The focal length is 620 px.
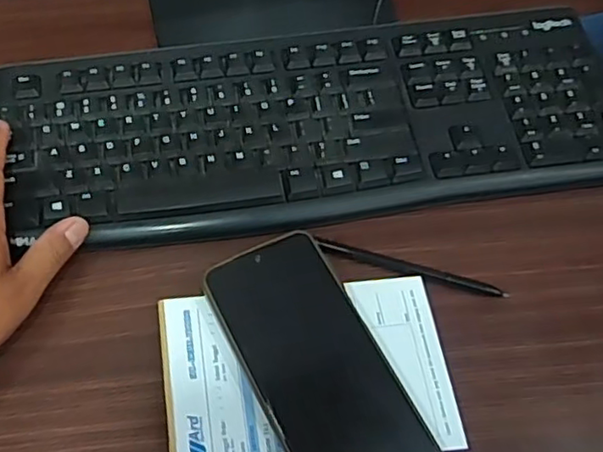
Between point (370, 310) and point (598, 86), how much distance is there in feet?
0.796

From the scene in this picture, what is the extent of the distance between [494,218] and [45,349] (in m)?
0.302

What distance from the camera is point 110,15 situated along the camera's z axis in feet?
1.594

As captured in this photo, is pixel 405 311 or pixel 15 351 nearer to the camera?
pixel 15 351

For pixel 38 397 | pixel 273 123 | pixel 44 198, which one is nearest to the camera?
pixel 38 397

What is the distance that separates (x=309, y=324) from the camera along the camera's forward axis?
37.2cm

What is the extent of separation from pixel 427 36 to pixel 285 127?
0.451 ft

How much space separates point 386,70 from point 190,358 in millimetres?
251

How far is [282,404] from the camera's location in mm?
352

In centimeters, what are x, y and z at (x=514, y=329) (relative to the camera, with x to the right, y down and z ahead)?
(12.9, 6.5, 40.8)

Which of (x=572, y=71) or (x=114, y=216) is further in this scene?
(x=572, y=71)

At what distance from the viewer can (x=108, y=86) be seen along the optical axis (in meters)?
0.428

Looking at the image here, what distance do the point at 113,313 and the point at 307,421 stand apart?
13.6cm

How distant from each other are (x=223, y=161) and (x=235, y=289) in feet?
0.304

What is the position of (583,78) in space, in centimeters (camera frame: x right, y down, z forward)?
(19.5, -10.3, 48.3)

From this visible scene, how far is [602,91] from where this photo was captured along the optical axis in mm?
485

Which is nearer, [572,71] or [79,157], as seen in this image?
[79,157]

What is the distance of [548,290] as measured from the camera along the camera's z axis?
0.426 meters

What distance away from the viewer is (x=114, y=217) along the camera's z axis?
386 millimetres

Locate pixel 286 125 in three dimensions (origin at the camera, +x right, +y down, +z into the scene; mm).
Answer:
(-12, -69, 432)

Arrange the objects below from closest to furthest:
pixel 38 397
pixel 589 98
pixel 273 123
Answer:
pixel 38 397
pixel 273 123
pixel 589 98

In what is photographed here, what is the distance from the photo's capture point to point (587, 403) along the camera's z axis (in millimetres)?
398

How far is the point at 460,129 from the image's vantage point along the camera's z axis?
1.484ft
